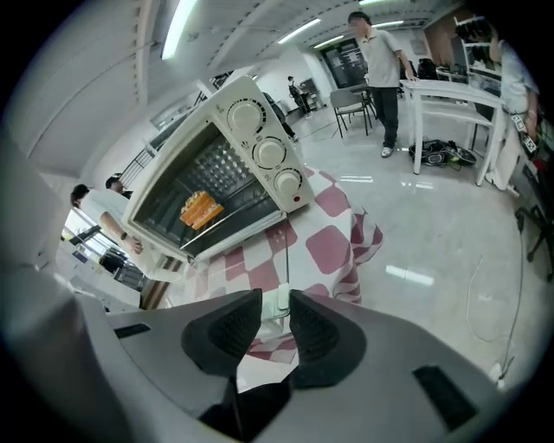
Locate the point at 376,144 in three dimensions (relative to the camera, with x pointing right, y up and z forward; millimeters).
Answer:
(1350, 1111, 1351)

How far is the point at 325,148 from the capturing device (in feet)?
6.258

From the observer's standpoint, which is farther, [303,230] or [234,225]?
[234,225]

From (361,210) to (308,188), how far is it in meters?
0.156

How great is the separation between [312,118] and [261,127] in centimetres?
480.6

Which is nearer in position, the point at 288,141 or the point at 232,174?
the point at 288,141

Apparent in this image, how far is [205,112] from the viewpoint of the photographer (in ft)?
0.432

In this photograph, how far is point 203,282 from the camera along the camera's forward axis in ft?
1.063

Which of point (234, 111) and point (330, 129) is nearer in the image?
point (234, 111)

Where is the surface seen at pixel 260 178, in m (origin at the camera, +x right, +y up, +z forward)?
(-0.029, 0.082, 0.221)

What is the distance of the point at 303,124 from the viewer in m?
3.529

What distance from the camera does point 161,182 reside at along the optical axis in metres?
0.210

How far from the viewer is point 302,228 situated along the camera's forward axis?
0.878 feet

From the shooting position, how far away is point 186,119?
0.132 metres

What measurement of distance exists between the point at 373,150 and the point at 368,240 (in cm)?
171.3

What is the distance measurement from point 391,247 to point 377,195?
502 mm

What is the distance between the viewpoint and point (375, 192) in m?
1.009
